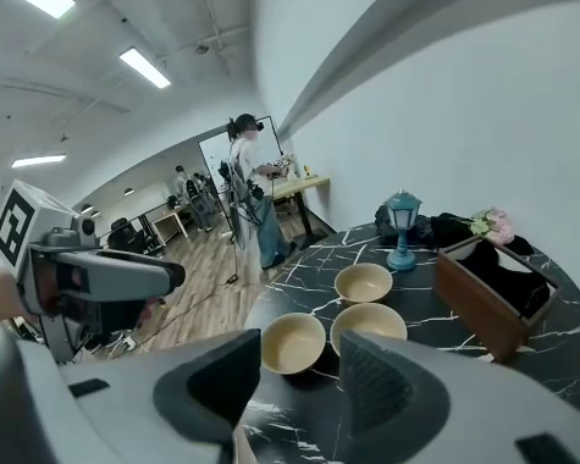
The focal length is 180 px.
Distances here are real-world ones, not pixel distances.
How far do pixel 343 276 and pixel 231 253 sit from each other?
2.46 meters

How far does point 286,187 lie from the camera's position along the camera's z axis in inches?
75.73

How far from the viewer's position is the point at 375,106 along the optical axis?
30.27 inches

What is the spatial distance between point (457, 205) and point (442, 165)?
15.7 cm

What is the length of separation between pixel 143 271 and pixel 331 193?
5.970 ft

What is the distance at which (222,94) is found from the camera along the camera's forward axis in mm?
3125

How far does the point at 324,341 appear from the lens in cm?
26.0

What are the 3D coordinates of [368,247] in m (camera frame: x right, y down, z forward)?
(0.239, 0.045, 0.532)

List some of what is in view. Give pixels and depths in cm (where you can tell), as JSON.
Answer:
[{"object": "small teal lantern", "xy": [401, 228], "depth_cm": 36.7}, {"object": "rectangular dark brown wooden box", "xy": [481, 298]}, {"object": "smooth white curved wall", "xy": [493, 90]}, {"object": "person", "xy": [246, 188], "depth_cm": 154.7}]

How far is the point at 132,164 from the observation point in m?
3.21

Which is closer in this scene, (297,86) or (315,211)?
(297,86)

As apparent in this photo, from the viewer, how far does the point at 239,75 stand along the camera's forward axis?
3.05 metres

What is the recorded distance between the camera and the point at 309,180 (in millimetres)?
1926

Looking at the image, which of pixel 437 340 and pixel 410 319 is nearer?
pixel 437 340

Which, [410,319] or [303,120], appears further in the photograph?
[303,120]

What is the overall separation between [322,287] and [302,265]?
0.417 ft

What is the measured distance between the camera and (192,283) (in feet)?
6.99

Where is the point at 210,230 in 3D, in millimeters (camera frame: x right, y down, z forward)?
(-1878, -55, 4182)
